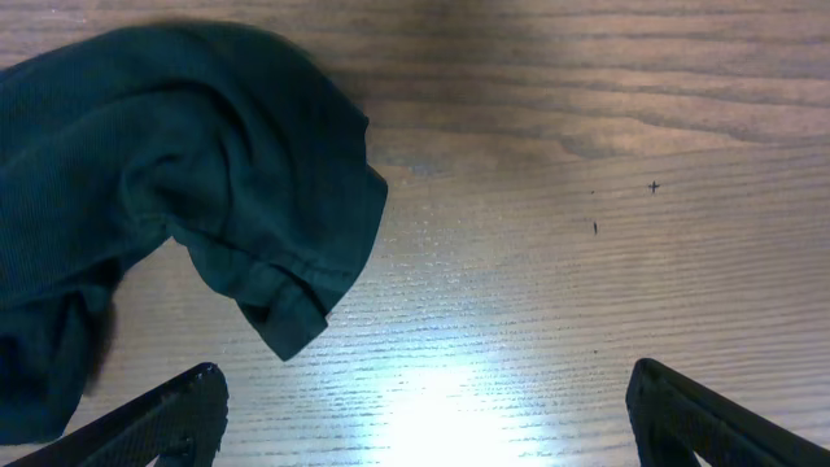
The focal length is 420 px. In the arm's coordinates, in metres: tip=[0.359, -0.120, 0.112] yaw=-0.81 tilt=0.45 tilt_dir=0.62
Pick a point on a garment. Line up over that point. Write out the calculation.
Garment: pixel (183, 131)
Going straight down, the gripper lands at: (399, 297)
Error right in the image ≈ -0.094 m
Error up in the image ≈ 0.075 m
Image right, in the arm's axes = (cos(yaw), sin(yaw)) = (cos(-0.81), sin(-0.81)) = (0.689, -0.724)
Image up, in the arm's axes = (-sin(yaw), cos(yaw)) = (0.724, 0.689)
Move = error right × image right + error up × image up = -0.094 × (0.689, -0.724) + 0.075 × (0.724, 0.689) = (-0.010, 0.120) m
Target = tip + move = (0.359, -0.120) + (-0.010, 0.120) = (0.349, 0.000) m
Distance to move = √((-0.010)² + 0.120²) = 0.120 m
Lined up before the move (within 0.02 m)? 0.120 ≥ 0.02, so no
